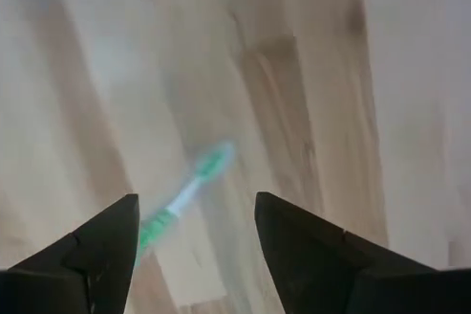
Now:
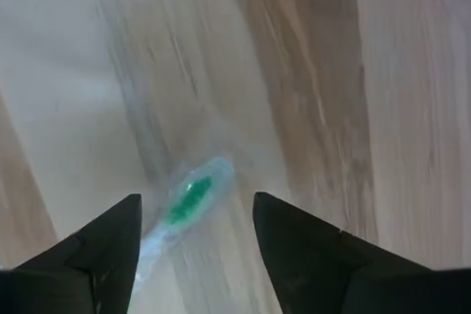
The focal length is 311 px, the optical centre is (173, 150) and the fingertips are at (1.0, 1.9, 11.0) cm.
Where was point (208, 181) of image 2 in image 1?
[220, 155]
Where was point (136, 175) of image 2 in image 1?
[178, 150]
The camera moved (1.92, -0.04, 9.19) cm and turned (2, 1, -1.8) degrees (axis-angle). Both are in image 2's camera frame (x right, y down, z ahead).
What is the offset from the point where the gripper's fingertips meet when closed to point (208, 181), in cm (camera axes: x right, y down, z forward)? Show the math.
In image 1: (220, 155)
Lens distortion: small, but the parallax is too slight for a reliable depth
Depth ~ 12.2 cm
Right of the camera = (x - centre x) * depth / focal length = (208 - 173) * 12.2 / 311 = 1.4 cm
Down from the camera = (y - centre y) * depth / focal length = (181 - 150) * 12.2 / 311 = 1.2 cm
From the fingertips = (right, down, depth) - fingertips = (1.4, 1.2, 12.2) - (1.0, 1.9, 11.0) = (0.4, -0.7, 1.2) cm
If I closed now, would that point be between the fingertips? maybe
